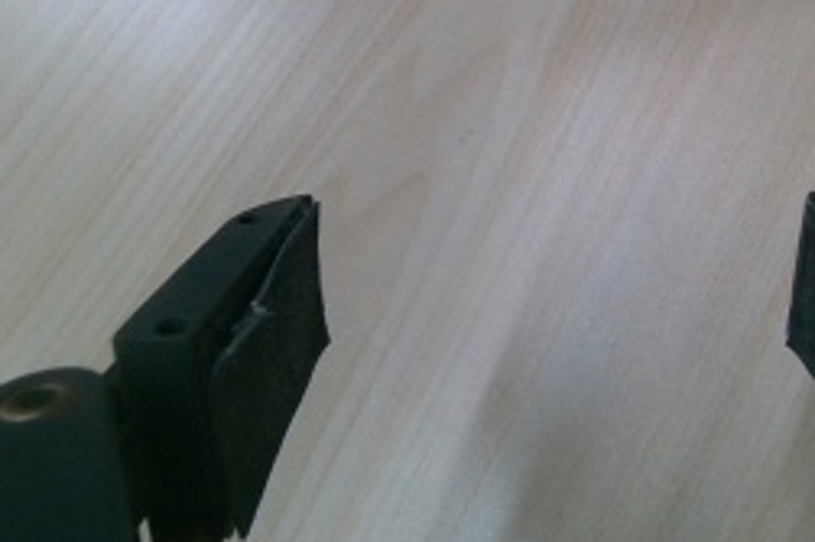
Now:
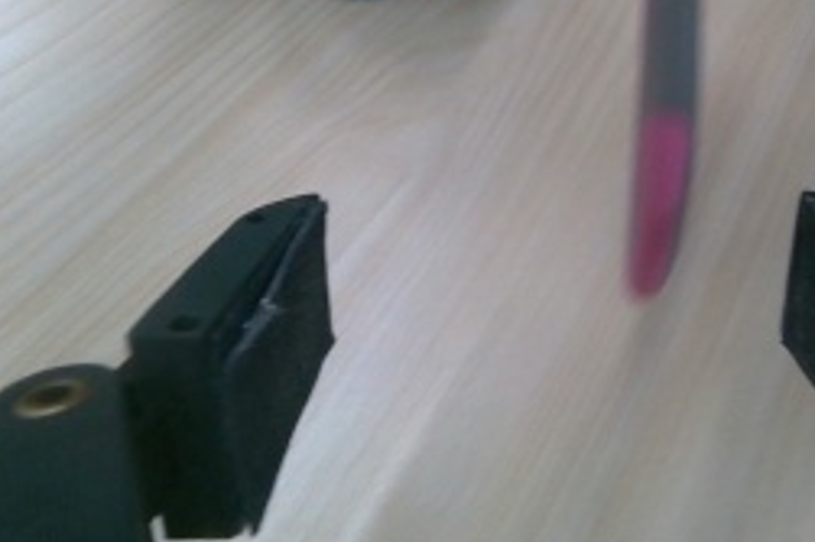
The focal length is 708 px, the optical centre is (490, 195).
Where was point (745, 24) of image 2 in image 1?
out of view
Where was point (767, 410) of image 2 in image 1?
out of view
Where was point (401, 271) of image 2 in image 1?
out of view
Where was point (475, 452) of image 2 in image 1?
[768, 90]
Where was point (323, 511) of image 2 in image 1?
[617, 162]
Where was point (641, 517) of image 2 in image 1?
out of view
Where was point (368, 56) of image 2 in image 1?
out of view
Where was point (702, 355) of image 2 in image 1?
out of view
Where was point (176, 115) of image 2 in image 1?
out of view
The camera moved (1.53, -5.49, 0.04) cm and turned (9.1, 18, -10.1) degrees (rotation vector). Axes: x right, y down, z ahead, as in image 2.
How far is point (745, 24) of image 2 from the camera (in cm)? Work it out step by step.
Match in image 1: out of view, so can't triangulate
Estimated depth ≈ 27.5 cm
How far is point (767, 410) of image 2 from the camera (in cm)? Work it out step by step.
Match in image 1: out of view, so can't triangulate
Estimated depth ≈ 19.2 cm
